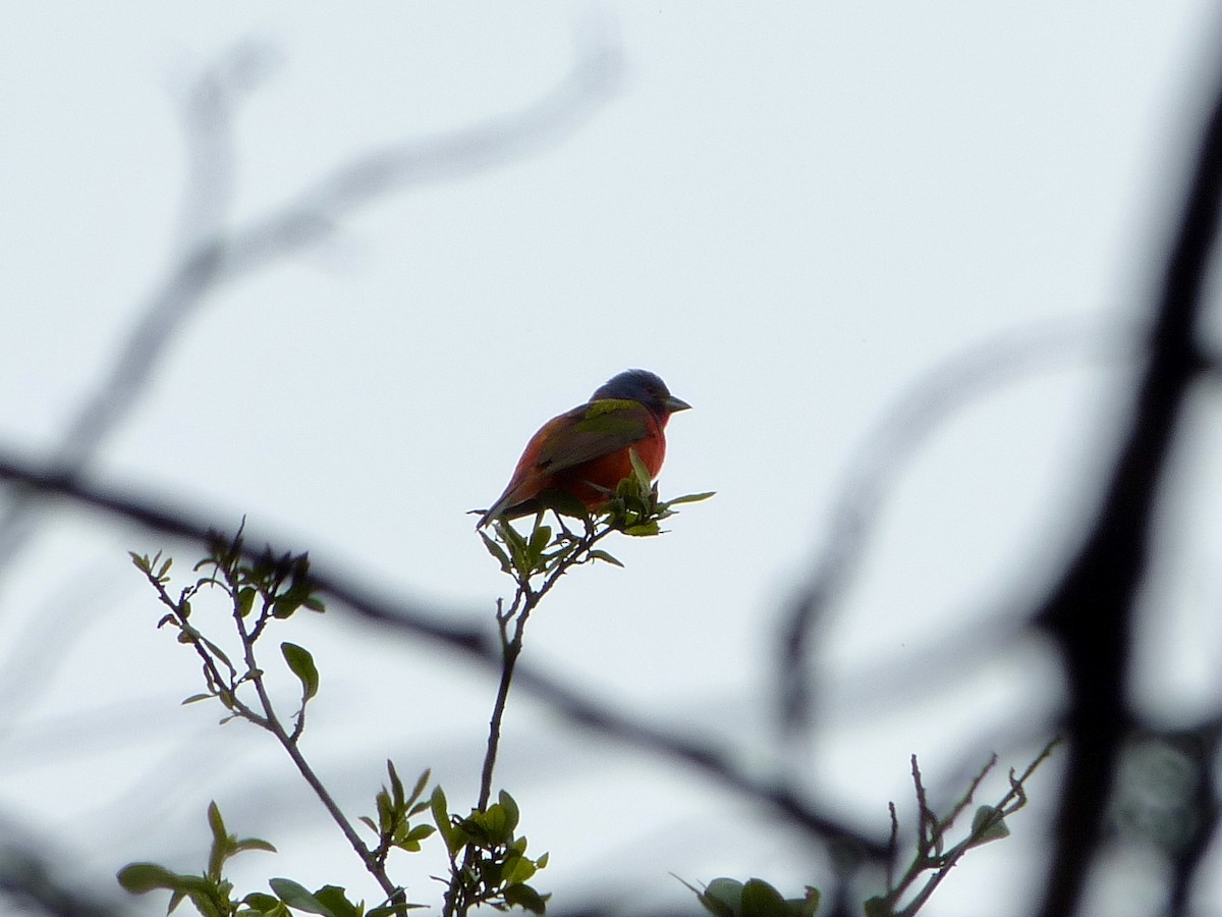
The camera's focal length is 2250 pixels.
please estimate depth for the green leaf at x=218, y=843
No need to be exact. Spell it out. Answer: One hundred seventeen centimetres.
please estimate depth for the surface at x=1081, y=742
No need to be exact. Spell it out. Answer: Eighty-four centimetres.
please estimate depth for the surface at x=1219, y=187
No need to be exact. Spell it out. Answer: Eighty-two centimetres.
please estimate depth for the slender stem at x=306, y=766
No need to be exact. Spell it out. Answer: One hundred ten centimetres.
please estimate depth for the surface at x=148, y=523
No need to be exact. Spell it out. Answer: Ninety-two centimetres.
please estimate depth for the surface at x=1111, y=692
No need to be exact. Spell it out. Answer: Eighty-four centimetres.
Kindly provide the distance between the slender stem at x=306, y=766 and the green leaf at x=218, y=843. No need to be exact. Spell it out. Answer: Nine centimetres.
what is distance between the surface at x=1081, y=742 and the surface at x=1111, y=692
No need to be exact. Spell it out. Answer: Two centimetres.
